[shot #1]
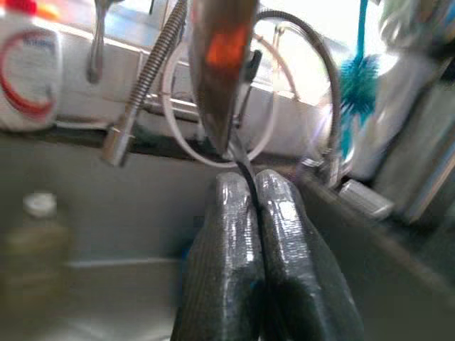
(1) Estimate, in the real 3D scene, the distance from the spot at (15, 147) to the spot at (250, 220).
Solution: 15.2 in
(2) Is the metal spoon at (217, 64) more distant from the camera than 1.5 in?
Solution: Yep
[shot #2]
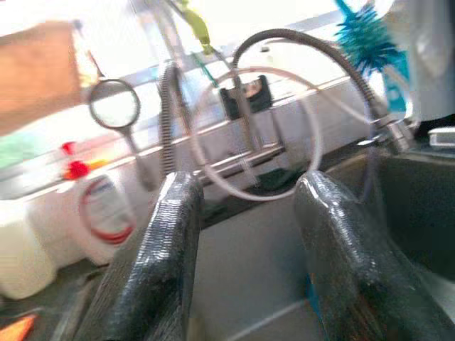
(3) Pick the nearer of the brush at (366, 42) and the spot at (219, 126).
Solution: The brush at (366, 42)
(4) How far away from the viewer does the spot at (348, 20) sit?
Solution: 14.4 in
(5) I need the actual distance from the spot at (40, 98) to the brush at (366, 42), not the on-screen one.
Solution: 18.5 in
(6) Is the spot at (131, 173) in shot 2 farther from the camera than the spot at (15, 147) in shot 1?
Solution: Yep
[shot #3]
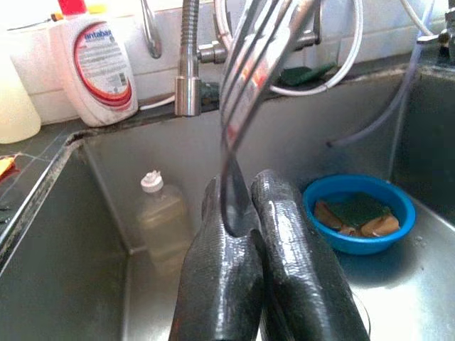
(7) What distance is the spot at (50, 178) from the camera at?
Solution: 11.2 in
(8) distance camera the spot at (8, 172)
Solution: 11.7 in
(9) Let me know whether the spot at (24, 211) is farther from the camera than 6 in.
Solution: Yep
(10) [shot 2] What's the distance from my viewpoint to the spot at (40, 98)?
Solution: 16.8 in
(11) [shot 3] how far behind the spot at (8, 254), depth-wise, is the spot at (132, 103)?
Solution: 7.9 in
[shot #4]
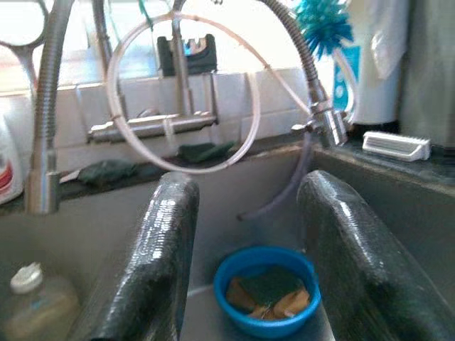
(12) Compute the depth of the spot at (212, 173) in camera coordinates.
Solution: 17.2 in
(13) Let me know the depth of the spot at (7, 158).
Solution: 13.7 in
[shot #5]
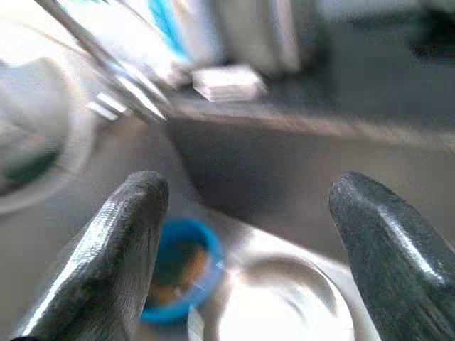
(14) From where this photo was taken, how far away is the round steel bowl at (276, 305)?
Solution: 14.9 in
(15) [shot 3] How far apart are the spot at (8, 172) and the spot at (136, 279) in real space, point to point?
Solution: 9.1 in
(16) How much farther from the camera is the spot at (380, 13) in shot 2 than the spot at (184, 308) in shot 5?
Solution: 2.7 in
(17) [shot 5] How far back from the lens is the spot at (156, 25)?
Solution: 15.7 in
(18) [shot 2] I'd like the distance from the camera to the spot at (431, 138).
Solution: 16.8 in
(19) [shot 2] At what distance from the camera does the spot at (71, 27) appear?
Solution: 16.6 in
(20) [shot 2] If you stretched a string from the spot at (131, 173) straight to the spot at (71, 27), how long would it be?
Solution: 9.3 in
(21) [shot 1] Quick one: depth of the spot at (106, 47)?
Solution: 15.8 in
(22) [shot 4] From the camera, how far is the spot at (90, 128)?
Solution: 15.0 in
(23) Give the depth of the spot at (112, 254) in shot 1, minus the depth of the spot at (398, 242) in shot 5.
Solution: 16.3 in
